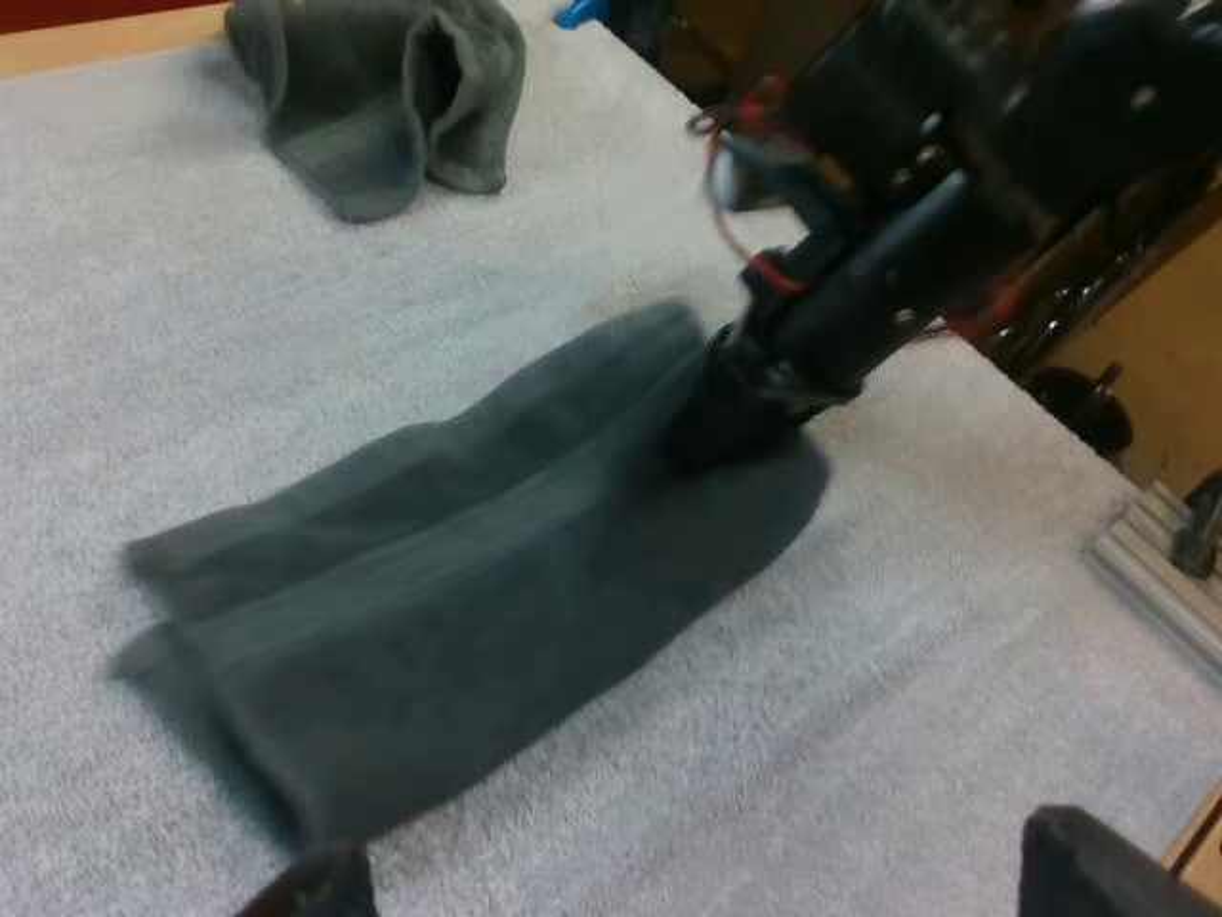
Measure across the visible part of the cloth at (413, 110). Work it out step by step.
True span ≈ 12.5 cm
Edges: (268, 110), (514, 110)
Apparent span = 514 − 268 = 246 px
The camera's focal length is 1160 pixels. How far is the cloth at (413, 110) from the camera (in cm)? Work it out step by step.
Distance = focal length × true span ÷ apparent span = 1160 × 12.5 ÷ 246 = 58.9 cm
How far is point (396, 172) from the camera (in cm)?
60.0
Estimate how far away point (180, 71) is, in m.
0.605
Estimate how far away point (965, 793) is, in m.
0.497
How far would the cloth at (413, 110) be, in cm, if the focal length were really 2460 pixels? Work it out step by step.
Distance = focal length × true span ÷ apparent span = 2460 × 12.5 ÷ 246 = 125.0 cm
